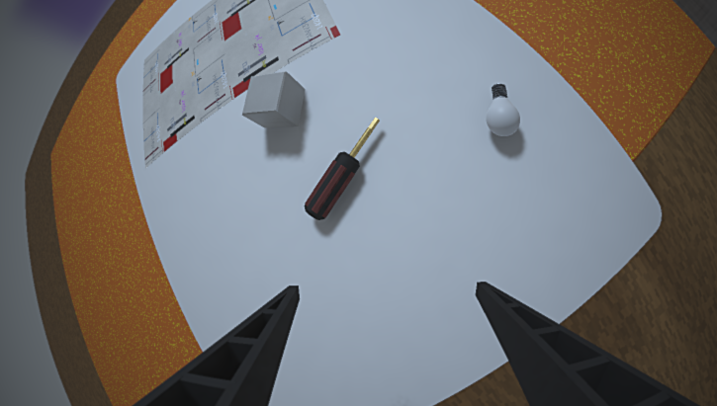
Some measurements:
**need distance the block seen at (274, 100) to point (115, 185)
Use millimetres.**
The segment joining the block seen at (274, 100) and point (115, 185) has a length of 331 millimeters.

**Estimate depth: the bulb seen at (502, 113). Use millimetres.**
The scene depth at the bulb seen at (502, 113) is 196 millimeters.

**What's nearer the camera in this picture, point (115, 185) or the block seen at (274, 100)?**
Of point (115, 185) and the block seen at (274, 100), the one in front from the camera's view is the block seen at (274, 100).

